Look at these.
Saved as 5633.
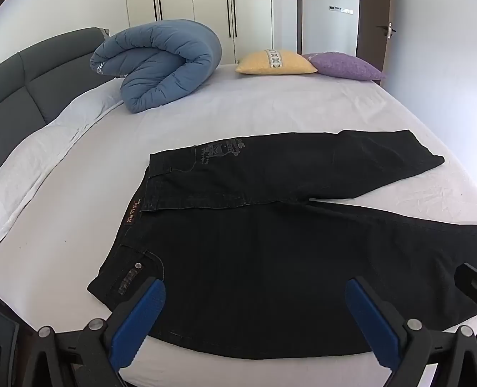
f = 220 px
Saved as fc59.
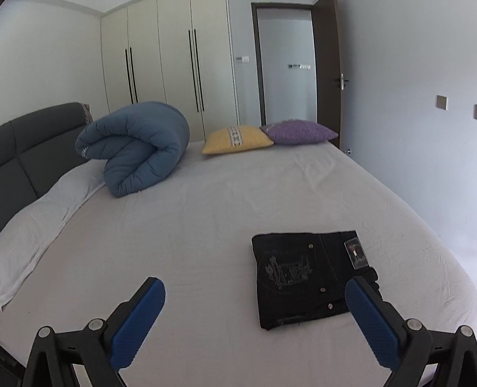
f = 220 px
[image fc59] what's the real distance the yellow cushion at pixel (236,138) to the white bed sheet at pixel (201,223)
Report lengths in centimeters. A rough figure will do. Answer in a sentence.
The estimated distance from the white bed sheet at pixel (201,223) to the yellow cushion at pixel (236,138) is 70 centimetres.
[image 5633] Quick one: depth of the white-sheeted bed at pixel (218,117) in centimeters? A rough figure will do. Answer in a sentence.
The z-distance from the camera to the white-sheeted bed at pixel (218,117) is 68 centimetres.
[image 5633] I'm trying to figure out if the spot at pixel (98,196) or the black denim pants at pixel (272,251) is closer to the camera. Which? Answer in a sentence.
Of the spot at pixel (98,196) and the black denim pants at pixel (272,251), nearest the camera position is the black denim pants at pixel (272,251).
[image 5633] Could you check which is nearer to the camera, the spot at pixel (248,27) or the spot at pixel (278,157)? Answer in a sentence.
Of the spot at pixel (248,27) and the spot at pixel (278,157), the one in front from the camera's view is the spot at pixel (278,157).
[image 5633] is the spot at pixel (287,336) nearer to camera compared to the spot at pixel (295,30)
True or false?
true
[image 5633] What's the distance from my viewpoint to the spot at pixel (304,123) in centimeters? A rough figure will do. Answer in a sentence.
The camera sees the spot at pixel (304,123) at a depth of 60 centimetres.
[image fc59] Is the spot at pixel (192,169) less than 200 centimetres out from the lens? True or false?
true
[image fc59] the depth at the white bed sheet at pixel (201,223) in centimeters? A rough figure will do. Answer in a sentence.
The distance from the camera to the white bed sheet at pixel (201,223) is 69 centimetres.
